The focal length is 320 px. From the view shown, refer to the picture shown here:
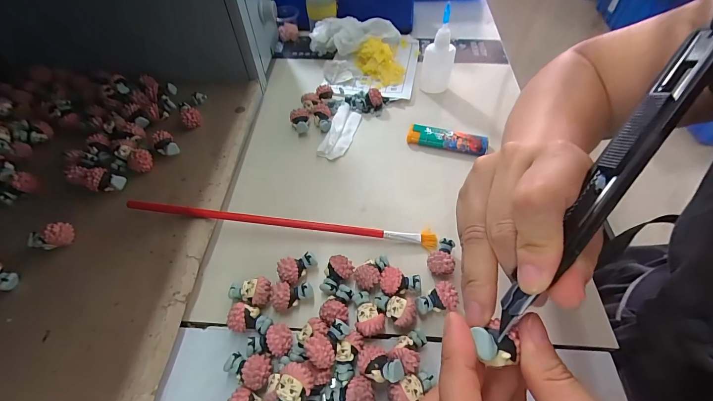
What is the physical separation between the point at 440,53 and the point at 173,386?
373 millimetres

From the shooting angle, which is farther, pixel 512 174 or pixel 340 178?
pixel 340 178

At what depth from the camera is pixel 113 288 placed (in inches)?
9.01

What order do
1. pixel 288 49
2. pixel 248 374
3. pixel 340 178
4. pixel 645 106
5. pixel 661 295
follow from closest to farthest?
pixel 645 106, pixel 248 374, pixel 661 295, pixel 340 178, pixel 288 49

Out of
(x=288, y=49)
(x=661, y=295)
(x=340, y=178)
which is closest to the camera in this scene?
(x=661, y=295)

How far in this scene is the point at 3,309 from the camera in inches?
8.84

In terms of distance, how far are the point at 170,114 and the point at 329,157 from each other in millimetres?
176

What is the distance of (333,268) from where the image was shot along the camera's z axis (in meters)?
0.233

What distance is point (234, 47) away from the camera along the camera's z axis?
346mm

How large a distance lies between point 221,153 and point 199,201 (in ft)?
0.182

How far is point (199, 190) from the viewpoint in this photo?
0.909ft

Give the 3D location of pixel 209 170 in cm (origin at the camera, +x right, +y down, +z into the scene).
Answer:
(-13.3, -2.8, 29.1)

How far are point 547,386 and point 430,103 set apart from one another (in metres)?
0.314

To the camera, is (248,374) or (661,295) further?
(661,295)

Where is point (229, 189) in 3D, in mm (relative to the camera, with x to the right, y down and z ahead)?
(-113, -10, 285)

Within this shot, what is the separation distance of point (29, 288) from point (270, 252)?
0.558 feet

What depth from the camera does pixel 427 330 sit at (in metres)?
0.224

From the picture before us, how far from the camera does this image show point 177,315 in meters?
0.220

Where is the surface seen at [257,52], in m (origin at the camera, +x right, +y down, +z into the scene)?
(-0.111, -0.167, 0.361)

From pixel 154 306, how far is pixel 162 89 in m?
0.248

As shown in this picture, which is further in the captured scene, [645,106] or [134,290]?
[134,290]

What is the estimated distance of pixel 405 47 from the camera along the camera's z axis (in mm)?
433

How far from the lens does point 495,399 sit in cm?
13.6
